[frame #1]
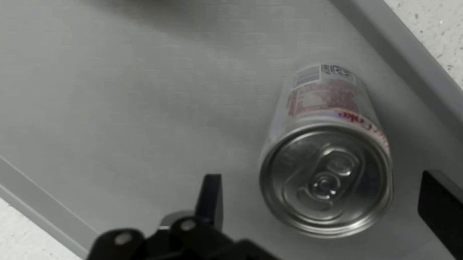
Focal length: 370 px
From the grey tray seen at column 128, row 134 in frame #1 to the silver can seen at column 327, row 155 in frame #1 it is 17.0 centimetres.
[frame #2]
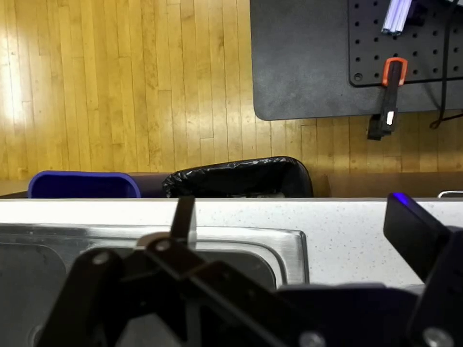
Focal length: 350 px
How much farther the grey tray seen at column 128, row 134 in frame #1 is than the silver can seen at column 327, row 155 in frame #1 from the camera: 13.0 centimetres.
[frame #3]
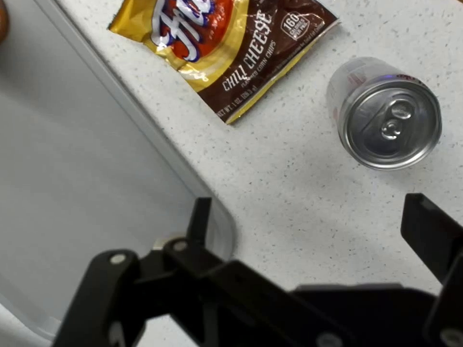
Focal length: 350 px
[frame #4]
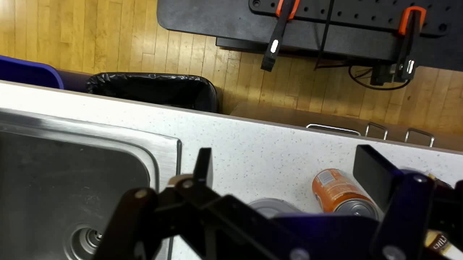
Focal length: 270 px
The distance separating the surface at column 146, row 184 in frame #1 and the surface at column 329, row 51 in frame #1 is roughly 16.3 centimetres.
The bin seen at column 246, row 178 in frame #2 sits 98.5 centimetres from the camera.
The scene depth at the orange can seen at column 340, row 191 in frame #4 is 34.0 centimetres.
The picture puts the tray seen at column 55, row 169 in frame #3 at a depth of 35.2 centimetres.
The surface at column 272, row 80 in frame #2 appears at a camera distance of 55.8 centimetres.
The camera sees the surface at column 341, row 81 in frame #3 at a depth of 24.0 centimetres.
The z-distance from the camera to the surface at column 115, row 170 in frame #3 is 34.2 centimetres.
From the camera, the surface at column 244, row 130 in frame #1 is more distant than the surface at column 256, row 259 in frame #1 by 15.5 centimetres.
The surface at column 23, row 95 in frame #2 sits 154.2 centimetres from the camera.
